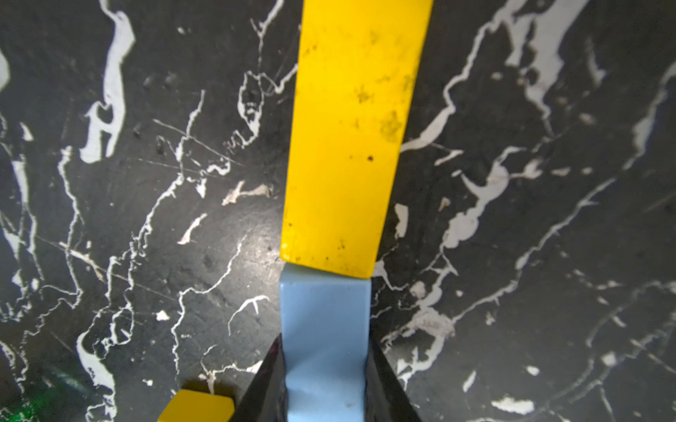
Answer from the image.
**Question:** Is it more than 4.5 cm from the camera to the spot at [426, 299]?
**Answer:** Yes.

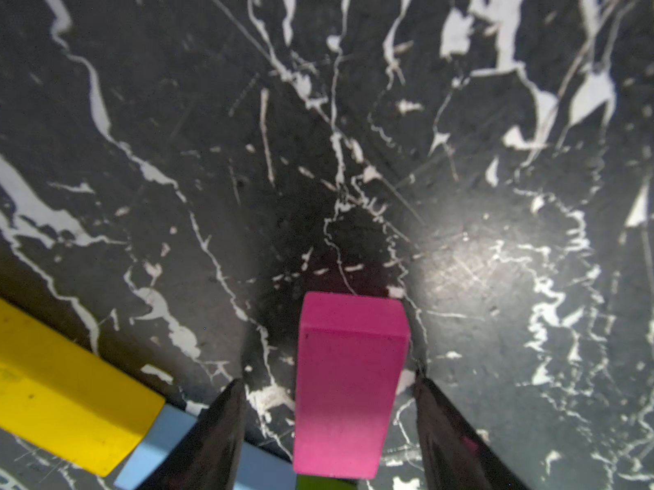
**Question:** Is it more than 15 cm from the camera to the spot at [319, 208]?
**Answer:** No.

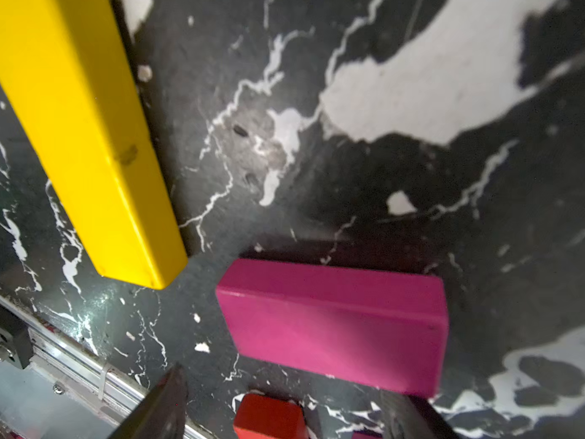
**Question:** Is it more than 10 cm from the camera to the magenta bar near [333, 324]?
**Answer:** No.

